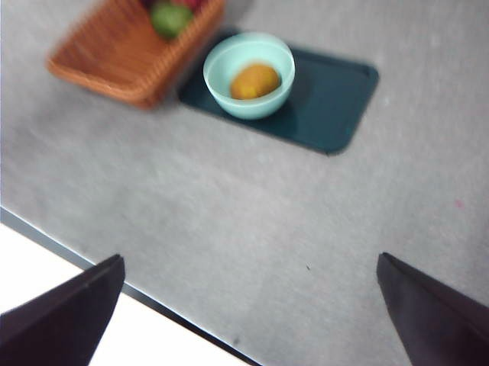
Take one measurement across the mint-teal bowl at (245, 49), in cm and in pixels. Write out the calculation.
Real size ≈ 12.1 cm
Opposite edges: (203, 76), (294, 76)
Apparent size = 294 − 203 = 91 px
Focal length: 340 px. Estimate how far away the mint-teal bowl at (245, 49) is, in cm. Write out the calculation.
Distance = focal length × real size ÷ apparent size = 340 × 12.1 ÷ 91 = 45.2 cm
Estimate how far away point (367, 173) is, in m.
0.43
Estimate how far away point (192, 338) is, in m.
0.36
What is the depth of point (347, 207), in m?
0.41
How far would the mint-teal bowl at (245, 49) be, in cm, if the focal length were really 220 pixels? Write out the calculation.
Distance = focal length × real size ÷ apparent size = 220 × 12.1 ÷ 91 = 29.3 cm
